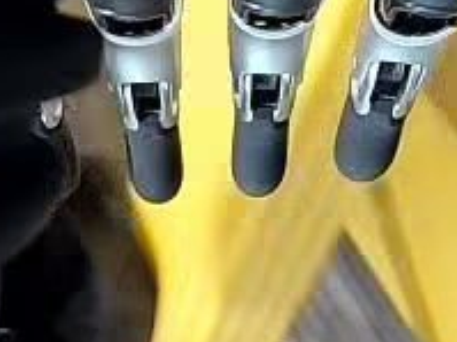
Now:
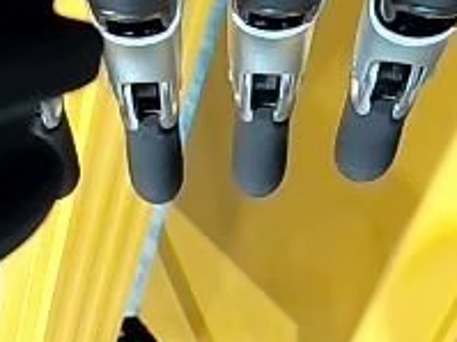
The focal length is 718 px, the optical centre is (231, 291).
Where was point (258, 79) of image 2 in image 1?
on the gripper
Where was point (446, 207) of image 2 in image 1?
out of view
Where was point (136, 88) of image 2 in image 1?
on the gripper
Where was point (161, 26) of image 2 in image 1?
on the gripper
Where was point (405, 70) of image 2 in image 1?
on the gripper
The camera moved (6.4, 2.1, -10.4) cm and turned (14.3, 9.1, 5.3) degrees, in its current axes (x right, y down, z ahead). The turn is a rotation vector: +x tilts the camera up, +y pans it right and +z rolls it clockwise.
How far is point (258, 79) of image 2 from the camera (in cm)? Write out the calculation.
Match in image 1: it moves with the camera, so can't triangulate
Depth by eye ≈ 15.3 cm
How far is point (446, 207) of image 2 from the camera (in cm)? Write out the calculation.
Match in image 1: out of view, so can't triangulate
Depth by eye ≈ 62.0 cm
